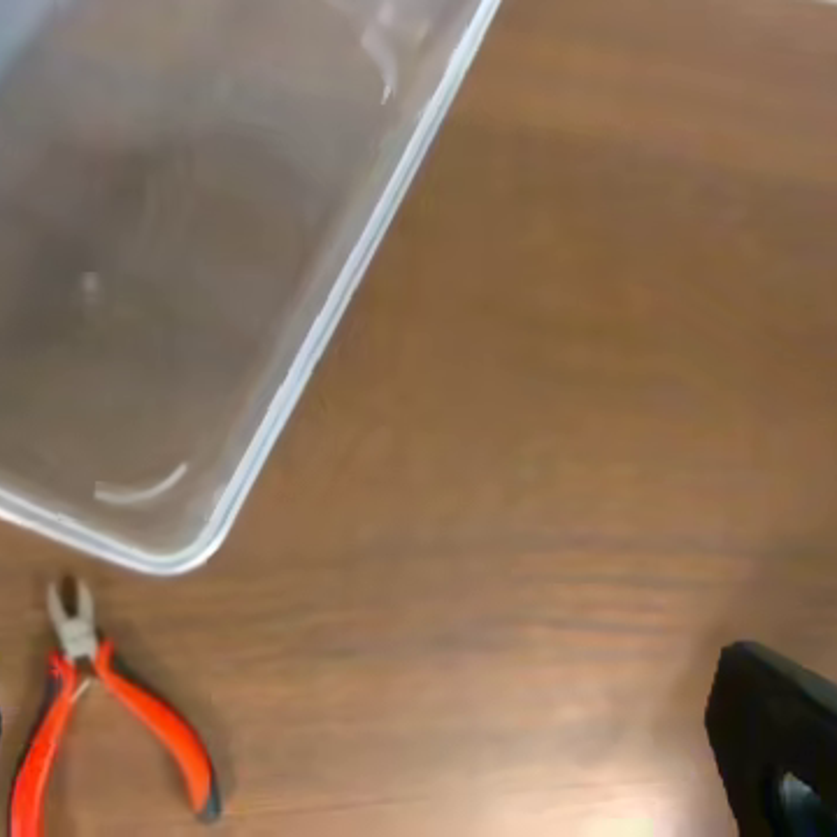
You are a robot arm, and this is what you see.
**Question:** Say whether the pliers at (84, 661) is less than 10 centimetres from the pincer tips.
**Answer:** No.

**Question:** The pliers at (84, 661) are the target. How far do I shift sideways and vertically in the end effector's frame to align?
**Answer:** Left 10.7 centimetres / down 14.2 centimetres.

